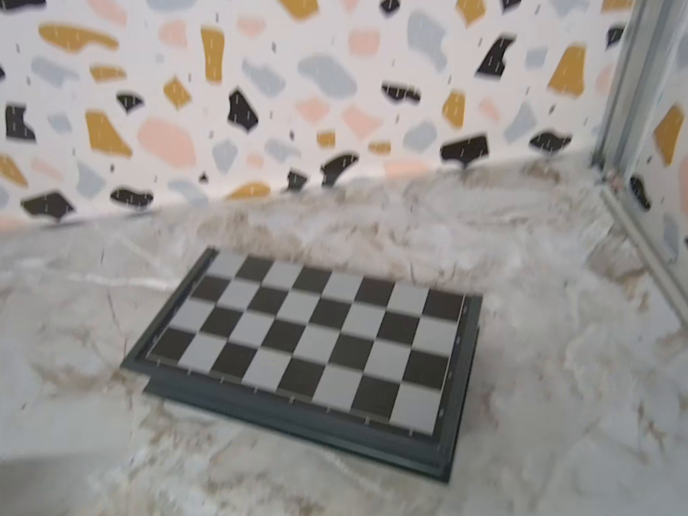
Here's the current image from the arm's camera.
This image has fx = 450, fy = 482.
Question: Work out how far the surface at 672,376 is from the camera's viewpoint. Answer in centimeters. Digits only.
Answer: 30.7

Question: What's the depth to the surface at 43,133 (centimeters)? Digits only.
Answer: 51.2

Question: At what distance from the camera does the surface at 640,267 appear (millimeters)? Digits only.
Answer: 379

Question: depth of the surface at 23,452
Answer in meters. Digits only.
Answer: 0.354

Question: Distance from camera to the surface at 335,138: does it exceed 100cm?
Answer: no

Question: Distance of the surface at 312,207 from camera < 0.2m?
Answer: no

